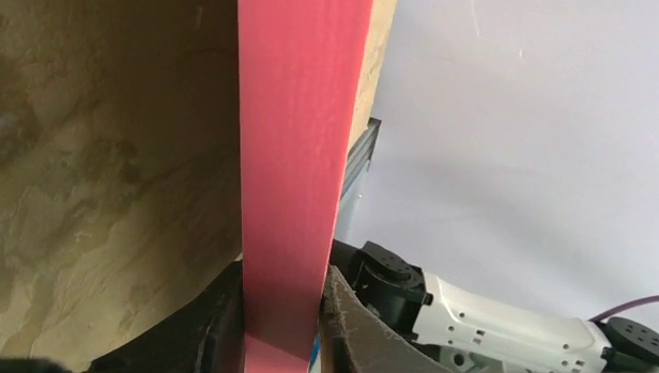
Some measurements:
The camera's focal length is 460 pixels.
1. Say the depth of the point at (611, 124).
Around 62.6 centimetres
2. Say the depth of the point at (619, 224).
Around 68.7 centimetres
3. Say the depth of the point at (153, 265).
Around 24.1 centimetres
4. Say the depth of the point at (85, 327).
Around 20.2 centimetres
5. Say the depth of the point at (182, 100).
Around 21.6 centimetres
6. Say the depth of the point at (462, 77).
Around 66.8 centimetres
